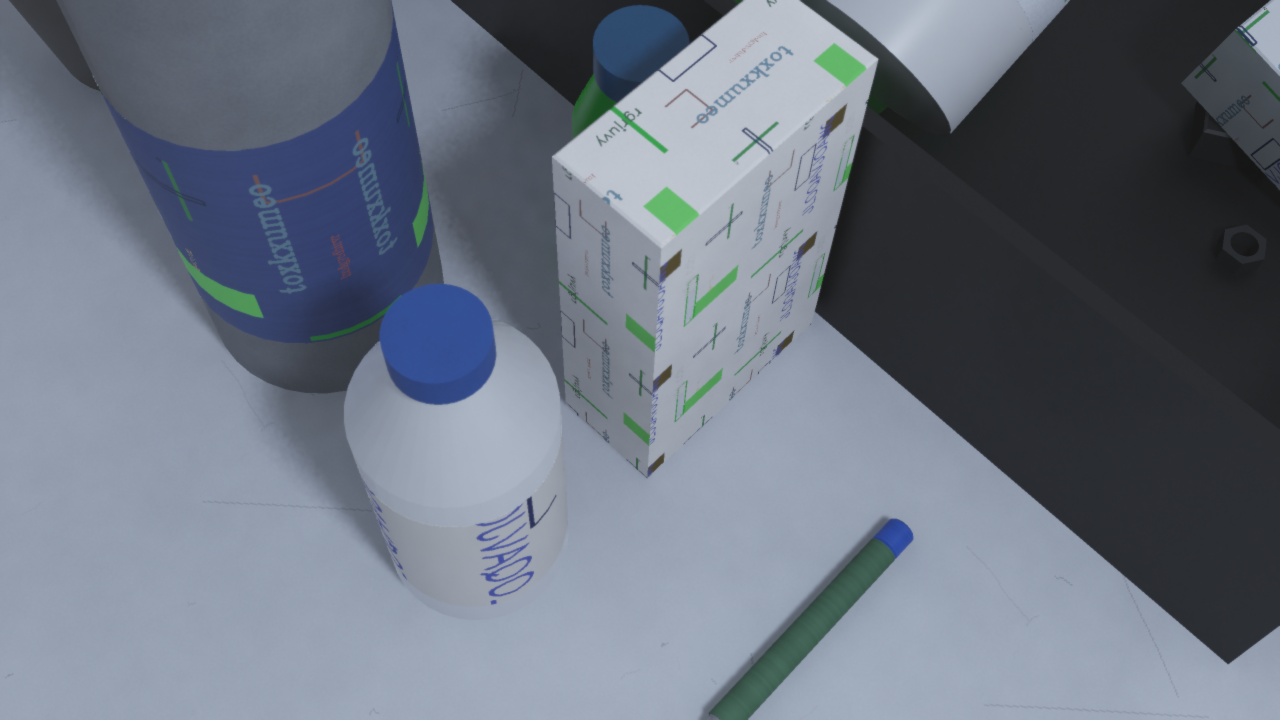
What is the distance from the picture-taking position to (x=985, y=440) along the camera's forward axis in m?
0.54

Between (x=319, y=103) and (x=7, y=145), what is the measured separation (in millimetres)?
251

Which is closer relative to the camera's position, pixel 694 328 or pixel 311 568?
pixel 694 328

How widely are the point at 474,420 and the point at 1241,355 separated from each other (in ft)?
1.03

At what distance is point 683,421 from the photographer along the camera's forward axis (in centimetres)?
53.0

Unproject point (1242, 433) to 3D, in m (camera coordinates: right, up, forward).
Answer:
(0.171, -0.021, 0.428)

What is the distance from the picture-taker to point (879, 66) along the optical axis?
1.637 feet

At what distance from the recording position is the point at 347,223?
46.9 cm

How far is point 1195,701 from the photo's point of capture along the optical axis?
0.51m

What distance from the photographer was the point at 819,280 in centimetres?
54.2

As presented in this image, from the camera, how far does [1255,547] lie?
0.46m

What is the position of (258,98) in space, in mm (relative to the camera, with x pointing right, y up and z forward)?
(-102, 70, 402)

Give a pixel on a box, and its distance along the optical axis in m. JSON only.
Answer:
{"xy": [703, 222], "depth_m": 0.413}

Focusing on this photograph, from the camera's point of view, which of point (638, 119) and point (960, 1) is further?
point (960, 1)

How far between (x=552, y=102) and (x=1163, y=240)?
250 millimetres

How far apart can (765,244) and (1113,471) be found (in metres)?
0.14

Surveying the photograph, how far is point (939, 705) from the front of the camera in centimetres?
50.9

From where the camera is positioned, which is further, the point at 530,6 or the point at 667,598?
the point at 530,6
